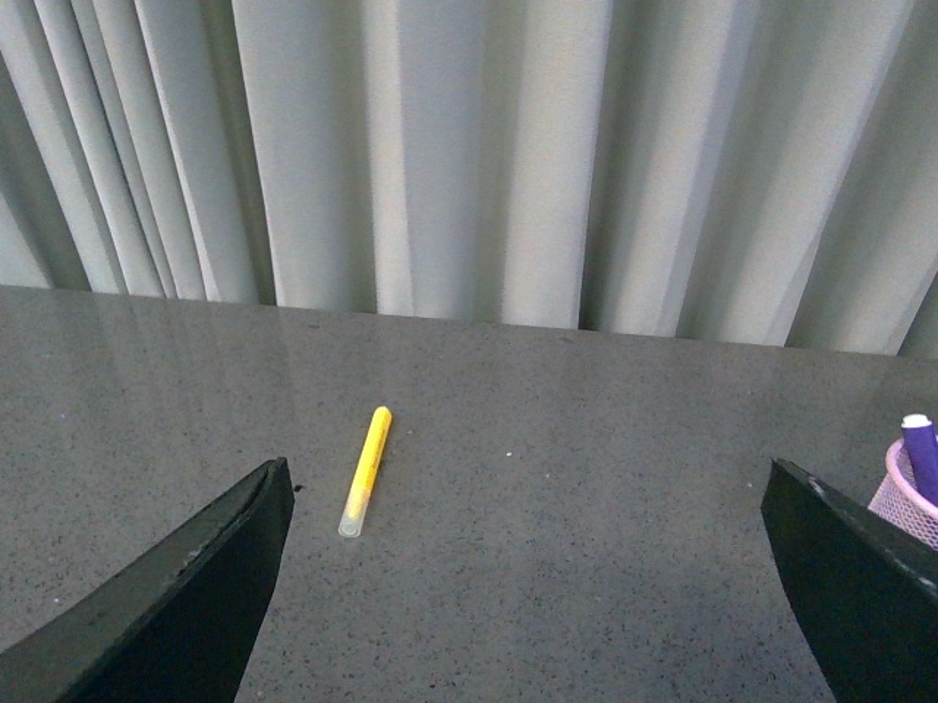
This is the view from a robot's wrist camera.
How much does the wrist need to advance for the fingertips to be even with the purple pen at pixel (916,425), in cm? 20.2 cm
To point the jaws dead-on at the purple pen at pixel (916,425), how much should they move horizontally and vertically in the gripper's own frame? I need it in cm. Right by 25.9 cm, down by 13.8 cm
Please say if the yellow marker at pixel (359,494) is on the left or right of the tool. Left
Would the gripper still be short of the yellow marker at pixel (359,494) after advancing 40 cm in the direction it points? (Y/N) N
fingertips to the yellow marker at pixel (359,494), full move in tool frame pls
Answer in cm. Left by 8.6 cm, down by 22.4 cm, forward by 23.8 cm
